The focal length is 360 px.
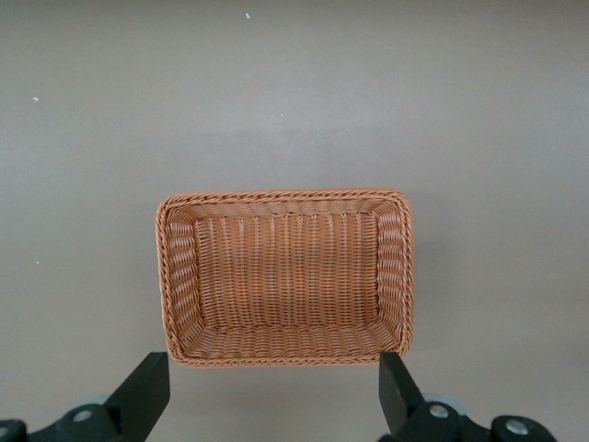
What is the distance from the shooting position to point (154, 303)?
1.816 feet

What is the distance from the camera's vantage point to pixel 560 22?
0.50 metres

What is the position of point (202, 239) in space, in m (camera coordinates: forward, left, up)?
(0.535, 0.142, -0.022)

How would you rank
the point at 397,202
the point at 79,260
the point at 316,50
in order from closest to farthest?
1. the point at 397,202
2. the point at 316,50
3. the point at 79,260

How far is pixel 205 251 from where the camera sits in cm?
53.6

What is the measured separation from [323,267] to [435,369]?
246mm

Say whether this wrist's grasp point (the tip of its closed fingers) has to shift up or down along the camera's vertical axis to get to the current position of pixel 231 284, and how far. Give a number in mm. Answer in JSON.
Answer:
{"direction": "down", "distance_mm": 29}

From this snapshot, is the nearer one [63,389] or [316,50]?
[316,50]

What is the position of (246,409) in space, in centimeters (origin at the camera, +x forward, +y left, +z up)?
(56.6, 8.2, -29.4)

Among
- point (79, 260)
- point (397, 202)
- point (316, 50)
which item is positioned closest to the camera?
point (397, 202)

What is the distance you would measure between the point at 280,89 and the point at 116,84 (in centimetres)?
24.0

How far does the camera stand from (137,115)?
1.718 ft

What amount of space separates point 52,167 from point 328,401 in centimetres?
55.6

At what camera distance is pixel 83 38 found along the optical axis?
0.51 meters

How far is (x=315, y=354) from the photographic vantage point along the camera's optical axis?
502 mm

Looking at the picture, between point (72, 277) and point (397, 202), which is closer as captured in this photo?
point (397, 202)

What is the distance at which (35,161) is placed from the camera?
53.2 cm

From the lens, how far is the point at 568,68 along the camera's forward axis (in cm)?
51.1

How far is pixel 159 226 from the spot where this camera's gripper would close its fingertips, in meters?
0.36

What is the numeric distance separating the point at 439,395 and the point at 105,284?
1.826 feet

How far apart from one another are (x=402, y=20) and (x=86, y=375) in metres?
0.73

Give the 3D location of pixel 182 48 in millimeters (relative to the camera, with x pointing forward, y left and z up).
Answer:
(512, 166, 255)

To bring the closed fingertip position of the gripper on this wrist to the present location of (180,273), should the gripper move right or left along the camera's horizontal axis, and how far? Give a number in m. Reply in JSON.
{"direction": "left", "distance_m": 0.155}

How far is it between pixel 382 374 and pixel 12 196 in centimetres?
62.0

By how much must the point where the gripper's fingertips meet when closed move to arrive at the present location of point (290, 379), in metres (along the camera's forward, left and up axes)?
(0.395, 0.001, -0.181)

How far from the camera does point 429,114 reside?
0.52m

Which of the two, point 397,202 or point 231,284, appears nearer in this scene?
point 397,202
